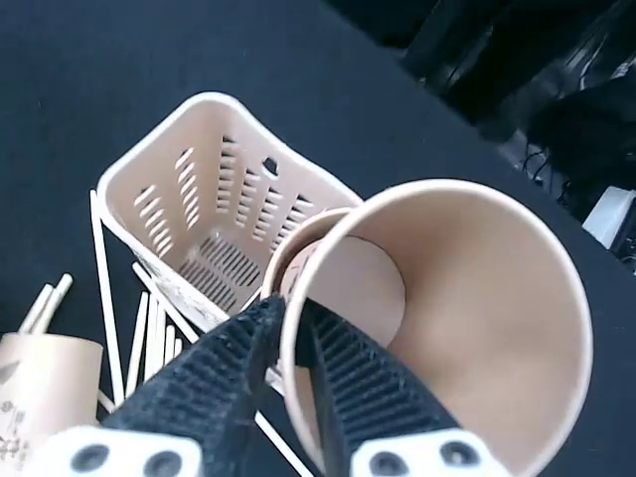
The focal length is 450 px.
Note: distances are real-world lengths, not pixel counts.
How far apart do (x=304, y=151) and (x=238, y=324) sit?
0.831 feet

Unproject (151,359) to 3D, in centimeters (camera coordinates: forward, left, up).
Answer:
(30.0, 10.6, -8.5)

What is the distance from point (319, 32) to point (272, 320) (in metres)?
0.32

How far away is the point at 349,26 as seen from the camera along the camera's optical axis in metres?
0.38

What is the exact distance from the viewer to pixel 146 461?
0.231 ft

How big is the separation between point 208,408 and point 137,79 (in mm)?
311

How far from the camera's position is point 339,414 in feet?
0.29

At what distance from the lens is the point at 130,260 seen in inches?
12.16

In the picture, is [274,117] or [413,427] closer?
[413,427]

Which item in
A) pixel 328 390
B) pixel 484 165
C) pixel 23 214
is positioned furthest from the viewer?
pixel 484 165

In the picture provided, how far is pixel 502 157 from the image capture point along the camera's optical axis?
384mm

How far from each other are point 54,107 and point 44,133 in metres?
0.02

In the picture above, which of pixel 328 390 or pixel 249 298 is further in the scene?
pixel 249 298

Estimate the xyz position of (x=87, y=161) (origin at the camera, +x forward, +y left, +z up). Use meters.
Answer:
(0.317, 0.157, 0.049)

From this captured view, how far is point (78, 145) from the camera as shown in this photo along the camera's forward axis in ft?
1.04

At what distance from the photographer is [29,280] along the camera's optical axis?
294mm

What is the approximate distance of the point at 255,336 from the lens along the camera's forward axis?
0.11 m

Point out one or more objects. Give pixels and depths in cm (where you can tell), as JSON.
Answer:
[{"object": "beige slotted basket", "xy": [200, 199], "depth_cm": 27.4}, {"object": "paper cup", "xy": [437, 318]}]
